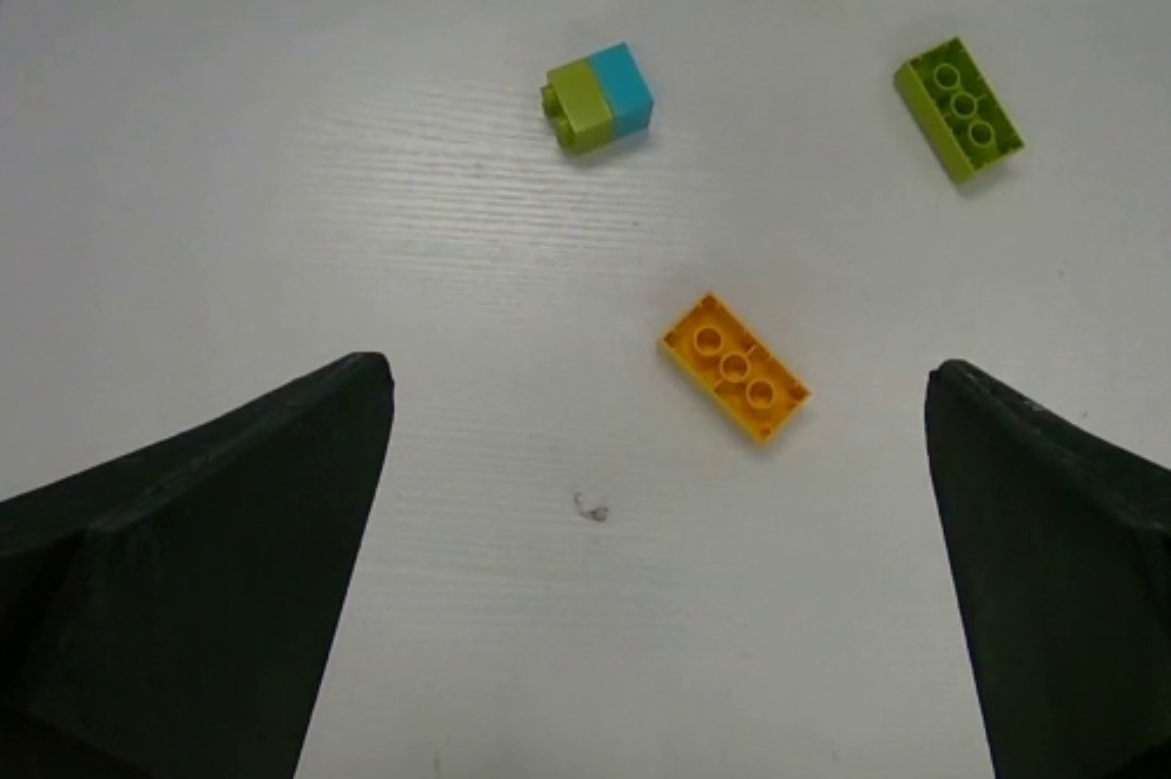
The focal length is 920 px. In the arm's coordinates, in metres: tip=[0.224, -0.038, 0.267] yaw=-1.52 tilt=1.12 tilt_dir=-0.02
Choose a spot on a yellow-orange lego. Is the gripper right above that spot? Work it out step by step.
Yellow-orange lego: at (712, 346)
Going straight down, the gripper lands at: (590, 447)
Error right in the image ≈ 0.051 m
Error up in the image ≈ 0.043 m
Image right, in the arm's axes = (cos(yaw), sin(yaw)) = (cos(-1.52), sin(-1.52)) = (0.051, -0.999)
Image up, in the arm's axes = (-sin(yaw), cos(yaw)) = (0.999, 0.051)
Move = error right * image right + error up * image up = 0.051 * (0.051, -0.999) + 0.043 * (0.999, 0.051) = (0.046, -0.049) m
New position = tip + move = (0.224, -0.038) + (0.046, -0.049) = (0.270, -0.087) m
Length of the move = sqrt(0.046^2 + (-0.049)^2) = 0.067 m
Lined up (within 0.02 m)? 0.067 >= 0.02, so no
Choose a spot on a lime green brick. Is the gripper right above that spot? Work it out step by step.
Lime green brick: at (953, 104)
Going straight down, the gripper lands at: (590, 447)
Error right in the image ≈ 0.165 m
Error up in the image ≈ 0.159 m
Image right, in the arm's axes = (cos(yaw), sin(yaw)) = (cos(-1.52), sin(-1.52)) = (0.051, -0.999)
Image up, in the arm's axes = (-sin(yaw), cos(yaw)) = (0.999, 0.051)
Move = error right * image right + error up * image up = 0.165 * (0.051, -0.999) + 0.159 * (0.999, 0.051) = (0.167, -0.157) m
New position = tip + move = (0.224, -0.038) + (0.167, -0.157) = (0.391, -0.195) m
Length of the move = sqrt(0.167^2 + (-0.157)^2) = 0.229 m
Lined up (within 0.02 m)? 0.229 >= 0.02, so no
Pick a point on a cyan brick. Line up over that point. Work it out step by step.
Cyan brick: at (618, 76)
Going straight down, the gripper lands at: (590, 447)
Error right in the image ≈ 0.007 m
Error up in the image ≈ 0.159 m
Image right, in the arm's axes = (cos(yaw), sin(yaw)) = (cos(-1.52), sin(-1.52)) = (0.051, -0.999)
Image up, in the arm's axes = (-sin(yaw), cos(yaw)) = (0.999, 0.051)
Move = error right * image right + error up * image up = 0.007 * (0.051, -0.999) + 0.159 * (0.999, 0.051) = (0.159, 0.001) m
New position = tip + move = (0.224, -0.038) + (0.159, 0.001) = (0.383, -0.037) m
Length of the move = sqrt(0.159^2 + 0.001^2) = 0.159 m
Lined up already (within 0.02 m)? 0.159 >= 0.02, so no
